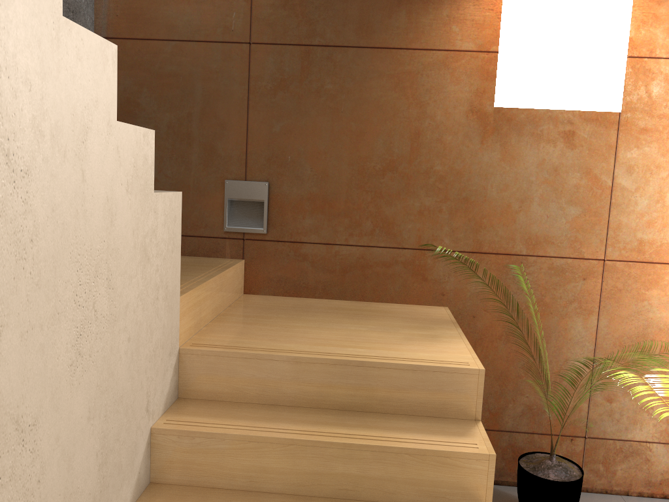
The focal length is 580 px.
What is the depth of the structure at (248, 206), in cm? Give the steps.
Edges: (245, 180), (245, 232)
Real size ≈ 26.5 cm
Size in pixels = 232 − 180 = 52 px
Distance from the camera = focal length × real size / size in pixels = 580 × 26.5 / 52 = 295.6 cm
